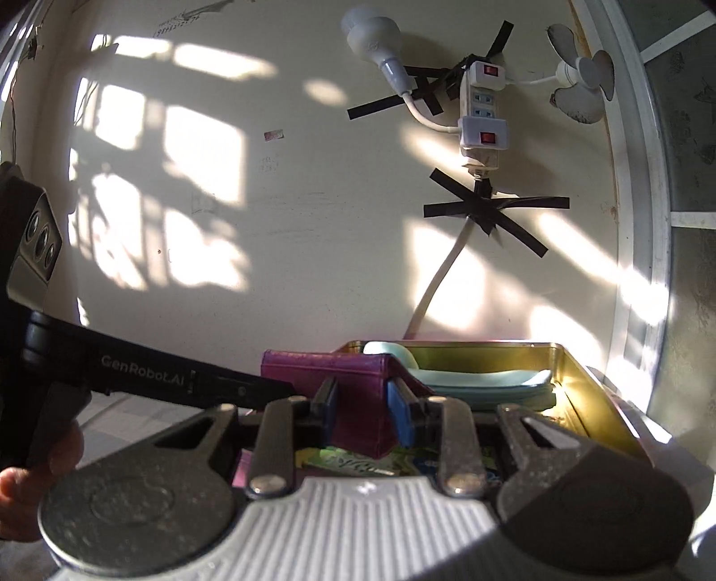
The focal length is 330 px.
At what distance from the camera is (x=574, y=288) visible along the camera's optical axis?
0.46m

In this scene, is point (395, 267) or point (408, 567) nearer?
point (408, 567)

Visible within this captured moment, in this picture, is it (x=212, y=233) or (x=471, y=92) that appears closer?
(x=471, y=92)

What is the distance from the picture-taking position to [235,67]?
422mm

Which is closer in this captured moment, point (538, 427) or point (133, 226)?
point (538, 427)

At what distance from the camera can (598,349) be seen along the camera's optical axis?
47.0cm

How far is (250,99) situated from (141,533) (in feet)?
1.86

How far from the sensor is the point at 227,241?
1.601 feet

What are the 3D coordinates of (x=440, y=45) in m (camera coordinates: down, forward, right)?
(-0.418, 0.395, 0.117)

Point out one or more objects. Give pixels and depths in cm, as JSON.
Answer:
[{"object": "small white fan", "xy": [581, 85], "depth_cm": 25.7}, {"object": "tin", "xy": [577, 384], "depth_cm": 32.0}, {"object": "power strip", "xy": [481, 116], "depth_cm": 35.7}]

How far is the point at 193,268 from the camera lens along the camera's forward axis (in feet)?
1.65

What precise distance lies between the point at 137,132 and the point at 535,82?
26.84 inches

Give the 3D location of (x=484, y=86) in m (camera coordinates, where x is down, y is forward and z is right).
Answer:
(-0.300, 0.354, 0.159)

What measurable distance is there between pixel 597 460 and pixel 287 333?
1.600ft

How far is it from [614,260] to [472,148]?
0.31 metres

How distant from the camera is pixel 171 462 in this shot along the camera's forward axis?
0.183ft

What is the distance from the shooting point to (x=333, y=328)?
0.50 metres

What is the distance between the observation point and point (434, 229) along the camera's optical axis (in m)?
0.46
